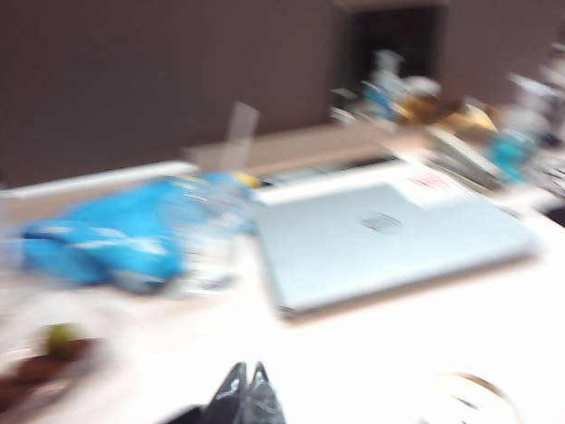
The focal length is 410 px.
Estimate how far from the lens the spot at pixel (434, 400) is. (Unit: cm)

27.5 cm

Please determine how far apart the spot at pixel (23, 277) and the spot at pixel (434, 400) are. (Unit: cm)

49.3 cm

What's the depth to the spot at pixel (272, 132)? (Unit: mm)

782 mm

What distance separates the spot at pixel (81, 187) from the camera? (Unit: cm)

72.8 cm

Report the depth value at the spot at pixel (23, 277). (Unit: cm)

52.3 cm

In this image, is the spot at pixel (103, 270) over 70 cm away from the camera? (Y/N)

N

